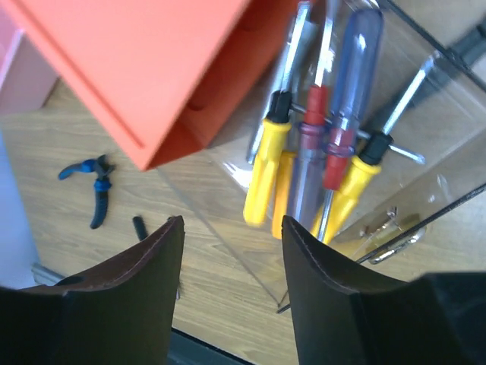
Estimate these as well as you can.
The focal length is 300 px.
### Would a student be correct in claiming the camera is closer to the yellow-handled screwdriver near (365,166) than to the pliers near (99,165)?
Yes

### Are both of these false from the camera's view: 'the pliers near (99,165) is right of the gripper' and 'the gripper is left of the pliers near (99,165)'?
Yes

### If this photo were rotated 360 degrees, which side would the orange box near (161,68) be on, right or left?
Left

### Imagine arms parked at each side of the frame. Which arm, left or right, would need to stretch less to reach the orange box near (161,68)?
Left

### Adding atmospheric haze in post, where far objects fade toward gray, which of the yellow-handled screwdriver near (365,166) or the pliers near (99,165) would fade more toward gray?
The pliers

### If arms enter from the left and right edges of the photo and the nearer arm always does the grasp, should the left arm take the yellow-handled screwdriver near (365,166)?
No

